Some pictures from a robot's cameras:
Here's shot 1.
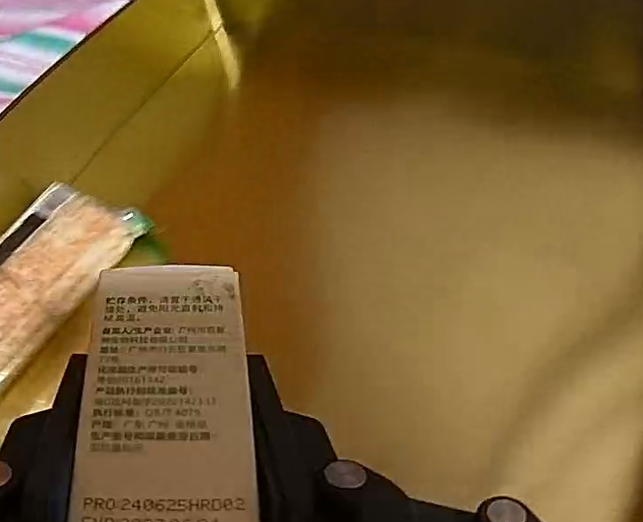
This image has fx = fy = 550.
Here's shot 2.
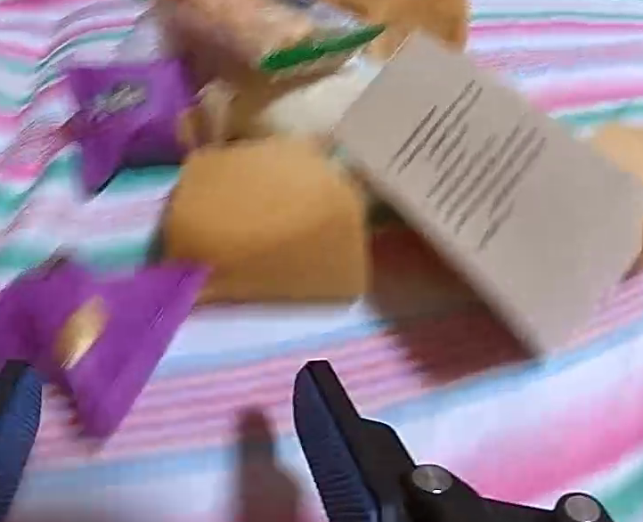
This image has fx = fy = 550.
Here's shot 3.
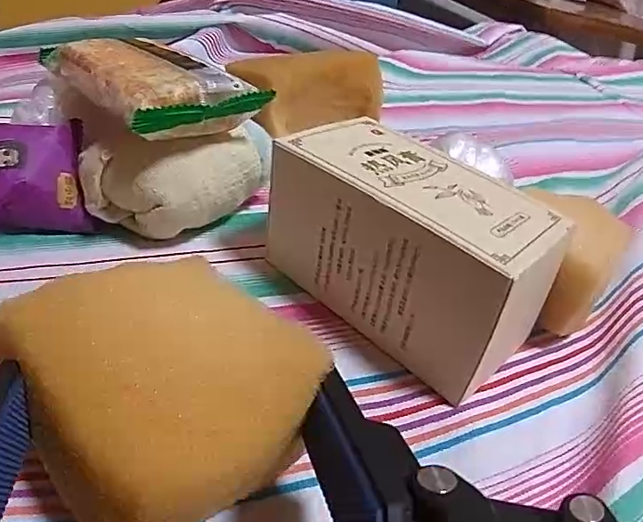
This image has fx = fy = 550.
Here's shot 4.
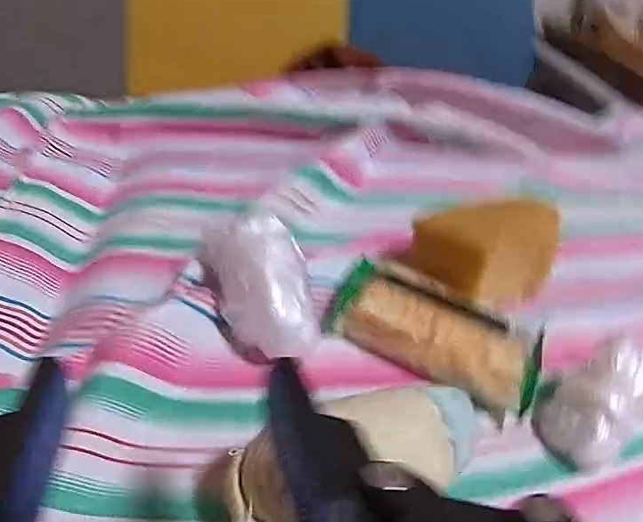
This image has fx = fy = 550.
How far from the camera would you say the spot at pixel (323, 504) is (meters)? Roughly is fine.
0.08

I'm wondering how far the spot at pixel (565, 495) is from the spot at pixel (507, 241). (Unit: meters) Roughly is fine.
0.12

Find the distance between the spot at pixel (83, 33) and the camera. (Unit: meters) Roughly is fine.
0.82

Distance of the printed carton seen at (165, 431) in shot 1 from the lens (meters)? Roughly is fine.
0.08

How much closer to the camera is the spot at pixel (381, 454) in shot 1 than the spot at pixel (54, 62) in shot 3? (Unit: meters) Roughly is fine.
0.06

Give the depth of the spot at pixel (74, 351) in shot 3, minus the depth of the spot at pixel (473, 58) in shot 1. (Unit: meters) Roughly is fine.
-0.15

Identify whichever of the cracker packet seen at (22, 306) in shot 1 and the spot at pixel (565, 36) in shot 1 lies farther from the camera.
spot at pixel (565, 36) in shot 1

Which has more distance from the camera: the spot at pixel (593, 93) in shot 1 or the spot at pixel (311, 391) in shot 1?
spot at pixel (593, 93) in shot 1

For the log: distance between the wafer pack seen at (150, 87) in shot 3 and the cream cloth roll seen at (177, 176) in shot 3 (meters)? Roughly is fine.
0.03

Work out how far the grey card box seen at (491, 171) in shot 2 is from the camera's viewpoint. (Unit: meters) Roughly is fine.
0.15

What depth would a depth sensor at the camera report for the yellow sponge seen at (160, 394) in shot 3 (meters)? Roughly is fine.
0.10

